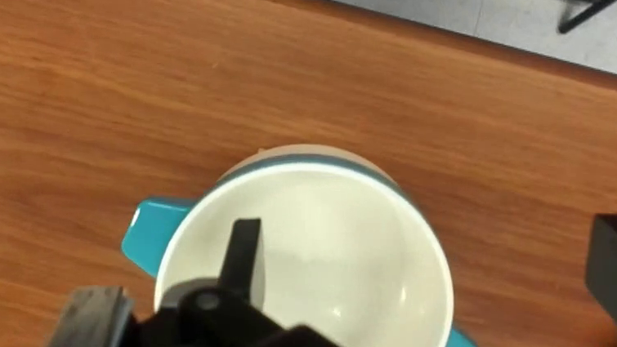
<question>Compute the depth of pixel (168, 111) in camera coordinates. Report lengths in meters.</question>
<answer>0.300 meters</answer>
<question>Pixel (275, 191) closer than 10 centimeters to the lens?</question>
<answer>No</answer>
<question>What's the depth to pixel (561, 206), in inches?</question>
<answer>12.0 inches</answer>
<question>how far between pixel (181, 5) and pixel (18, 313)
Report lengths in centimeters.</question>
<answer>18.7 centimeters</answer>
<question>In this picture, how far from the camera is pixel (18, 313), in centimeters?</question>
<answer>32.7 centimeters</answer>
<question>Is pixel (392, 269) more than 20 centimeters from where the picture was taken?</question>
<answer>Yes</answer>
